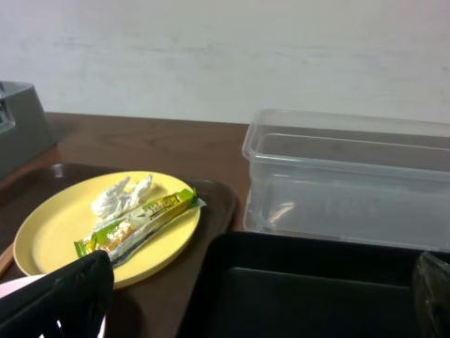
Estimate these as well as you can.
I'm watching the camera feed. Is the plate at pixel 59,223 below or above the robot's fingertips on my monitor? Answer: The plate at pixel 59,223 appears above the robot's fingertips in the 2D image.
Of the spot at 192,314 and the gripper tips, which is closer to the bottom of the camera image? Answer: The spot at 192,314 is nearer the bottom of the camera image than the gripper tips.
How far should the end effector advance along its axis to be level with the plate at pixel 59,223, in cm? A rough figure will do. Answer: It's 21 centimeters.
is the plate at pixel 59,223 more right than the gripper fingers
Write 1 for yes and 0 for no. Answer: 0
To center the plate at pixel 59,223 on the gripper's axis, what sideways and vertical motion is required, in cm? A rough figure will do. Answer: You'd move 23 centimeters left and 13 centimeters down.
